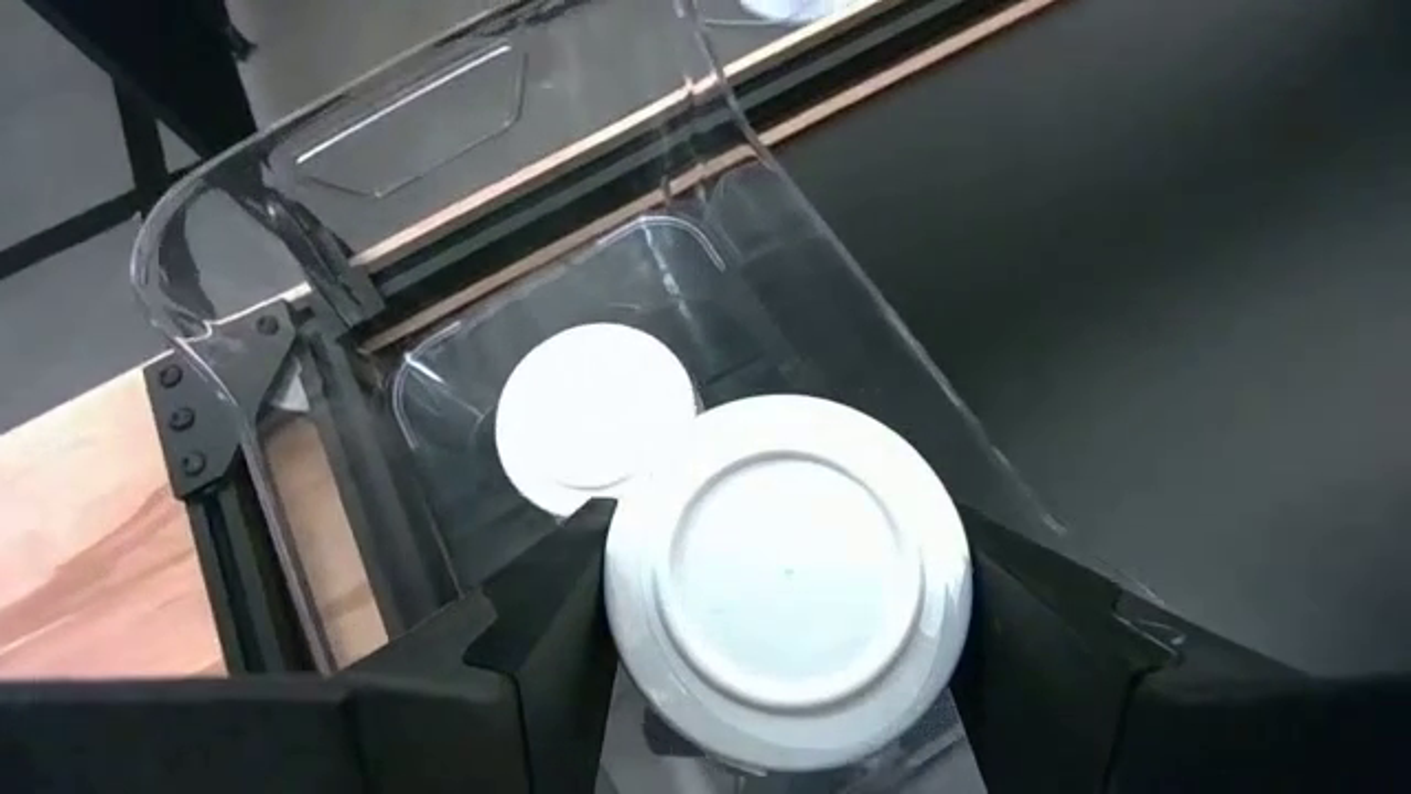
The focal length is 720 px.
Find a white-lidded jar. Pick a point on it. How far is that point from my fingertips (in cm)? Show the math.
Where the fingertips would meet: pixel (778, 528), depth ≈ 11.0 cm
White-lidded jar: pixel (785, 576), depth ≈ 8.3 cm
Forward = object depth - fingertip depth = 8.3 - 11.0 = -2.7 cm
Right of the fingertips ≈ -0.2 cm
Down from the fingertips ≈ 0.1 cm
Straight-line distance = √(forward² + right² + down²) = √((-2.7)² + (-0.2)² + 0.1²) = 2.7 cm
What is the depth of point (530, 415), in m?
0.158
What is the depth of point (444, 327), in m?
0.293
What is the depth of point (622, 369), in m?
0.161
